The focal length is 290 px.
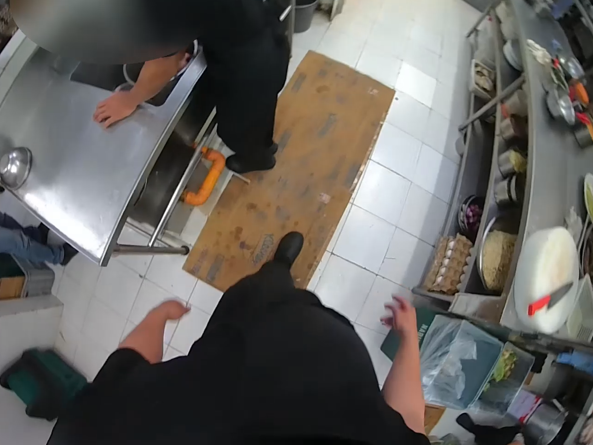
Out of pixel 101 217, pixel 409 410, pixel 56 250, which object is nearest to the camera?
pixel 409 410

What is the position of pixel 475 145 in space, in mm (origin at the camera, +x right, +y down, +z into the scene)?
(1131, -467, 1466)

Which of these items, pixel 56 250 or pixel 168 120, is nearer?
pixel 168 120

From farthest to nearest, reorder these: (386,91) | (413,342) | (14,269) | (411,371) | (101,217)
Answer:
(386,91) → (14,269) → (101,217) → (413,342) → (411,371)

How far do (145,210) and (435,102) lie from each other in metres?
1.88

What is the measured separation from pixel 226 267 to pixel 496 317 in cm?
126.9

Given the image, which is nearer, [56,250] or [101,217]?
[101,217]

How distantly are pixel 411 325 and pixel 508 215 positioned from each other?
763mm

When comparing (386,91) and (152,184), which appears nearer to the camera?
(152,184)

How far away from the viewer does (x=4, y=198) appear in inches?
42.24

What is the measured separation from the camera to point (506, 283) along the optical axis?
753 mm

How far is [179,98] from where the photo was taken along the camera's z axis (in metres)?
0.71

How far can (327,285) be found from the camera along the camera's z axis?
1480 millimetres

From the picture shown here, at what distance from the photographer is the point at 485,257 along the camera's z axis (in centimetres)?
91.9

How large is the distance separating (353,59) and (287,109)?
1.970ft

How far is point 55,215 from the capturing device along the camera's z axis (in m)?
0.64

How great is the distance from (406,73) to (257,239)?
148.8 cm

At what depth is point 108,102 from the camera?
655 mm

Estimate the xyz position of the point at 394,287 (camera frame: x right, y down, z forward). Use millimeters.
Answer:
(548, 354, 1479)

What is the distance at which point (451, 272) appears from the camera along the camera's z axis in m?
1.19

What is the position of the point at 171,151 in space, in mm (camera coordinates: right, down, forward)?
(-504, -290, 1050)

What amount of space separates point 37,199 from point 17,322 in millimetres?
837

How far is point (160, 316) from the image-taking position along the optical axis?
0.57 m
